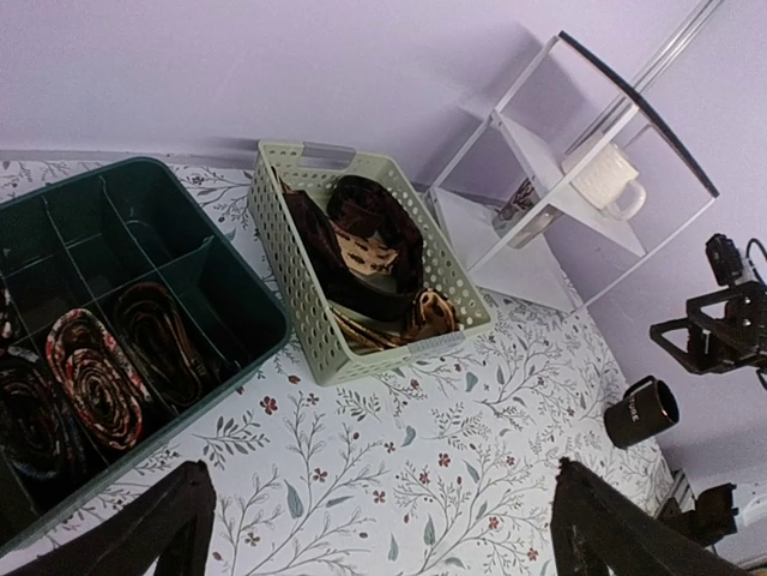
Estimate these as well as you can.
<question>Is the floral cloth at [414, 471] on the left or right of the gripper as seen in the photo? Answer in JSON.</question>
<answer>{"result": "right"}</answer>
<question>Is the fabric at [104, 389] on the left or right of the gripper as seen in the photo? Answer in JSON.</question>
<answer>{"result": "left"}</answer>
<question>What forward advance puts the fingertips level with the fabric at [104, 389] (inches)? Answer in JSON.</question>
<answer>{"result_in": 5}</answer>
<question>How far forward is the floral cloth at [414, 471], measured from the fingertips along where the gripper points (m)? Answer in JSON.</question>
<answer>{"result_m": 0.21}</answer>
